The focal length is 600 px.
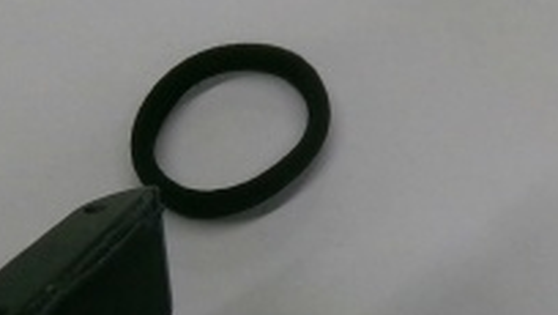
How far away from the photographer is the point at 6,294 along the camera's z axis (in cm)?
6.6

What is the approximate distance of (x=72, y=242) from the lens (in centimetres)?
7.7

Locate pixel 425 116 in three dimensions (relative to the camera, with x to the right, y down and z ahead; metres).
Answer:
(0.038, -0.011, 0.149)

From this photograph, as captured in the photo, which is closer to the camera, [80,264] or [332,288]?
[80,264]

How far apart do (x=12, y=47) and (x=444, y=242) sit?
125 mm

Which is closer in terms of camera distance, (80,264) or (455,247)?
(80,264)

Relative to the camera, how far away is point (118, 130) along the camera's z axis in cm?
15.4

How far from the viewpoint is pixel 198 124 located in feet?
0.499

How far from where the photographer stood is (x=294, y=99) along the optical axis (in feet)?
0.506

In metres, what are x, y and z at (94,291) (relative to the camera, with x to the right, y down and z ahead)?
(-0.022, 0.016, 0.074)

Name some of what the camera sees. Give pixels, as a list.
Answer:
- ring (239,201)

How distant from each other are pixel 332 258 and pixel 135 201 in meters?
0.055

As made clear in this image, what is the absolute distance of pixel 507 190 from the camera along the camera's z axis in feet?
0.445

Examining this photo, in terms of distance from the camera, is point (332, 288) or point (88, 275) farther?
point (332, 288)

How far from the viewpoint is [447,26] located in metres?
0.166

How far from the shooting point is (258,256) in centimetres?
13.2

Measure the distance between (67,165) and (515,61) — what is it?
0.118m

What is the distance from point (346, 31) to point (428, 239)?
0.067 meters
